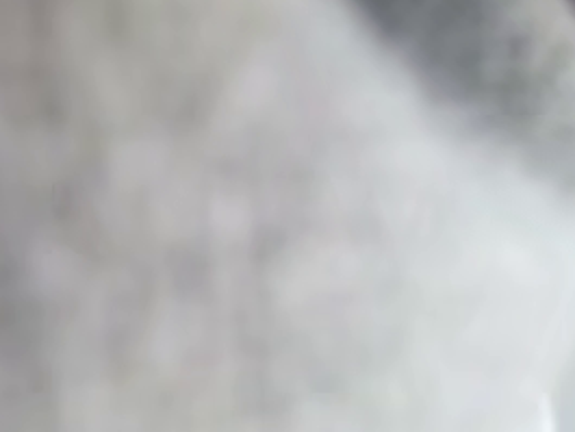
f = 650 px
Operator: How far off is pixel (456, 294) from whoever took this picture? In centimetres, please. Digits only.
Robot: 5.6
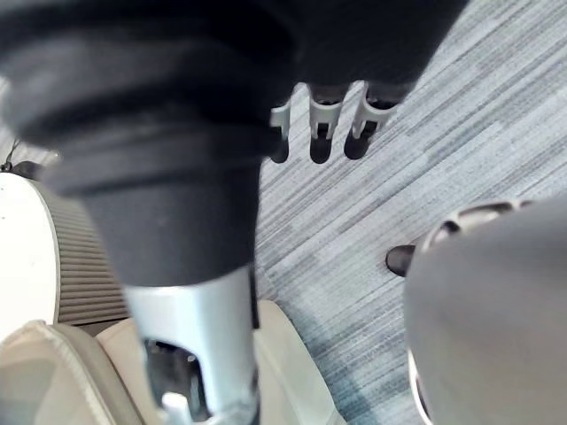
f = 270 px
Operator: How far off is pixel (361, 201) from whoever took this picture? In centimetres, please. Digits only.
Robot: 60.9
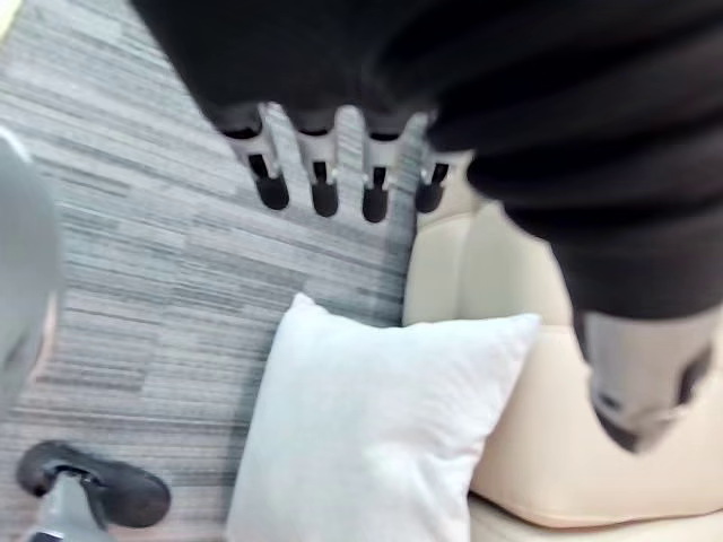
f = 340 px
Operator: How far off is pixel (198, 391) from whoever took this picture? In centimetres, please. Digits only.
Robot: 52.4
